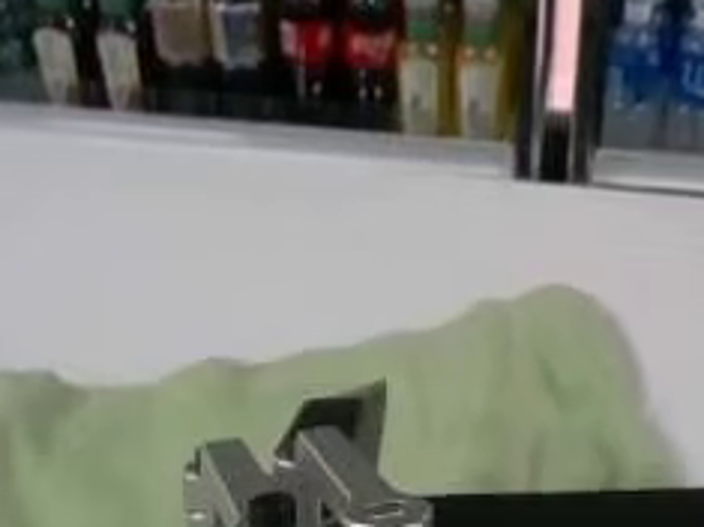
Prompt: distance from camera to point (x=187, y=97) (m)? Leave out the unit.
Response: 1.278

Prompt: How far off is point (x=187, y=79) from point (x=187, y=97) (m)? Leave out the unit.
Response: 0.022

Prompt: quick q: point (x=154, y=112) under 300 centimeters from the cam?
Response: Yep

